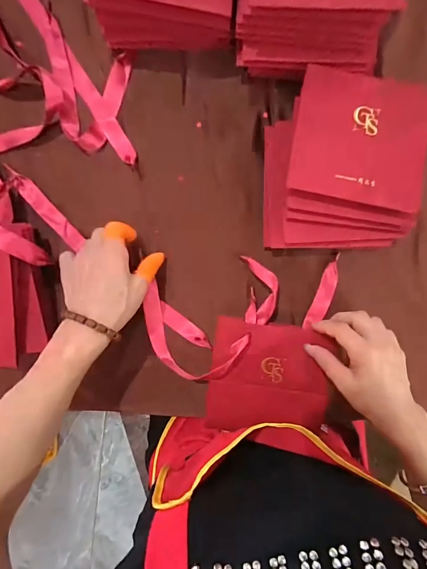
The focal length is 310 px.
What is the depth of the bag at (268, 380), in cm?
35.8
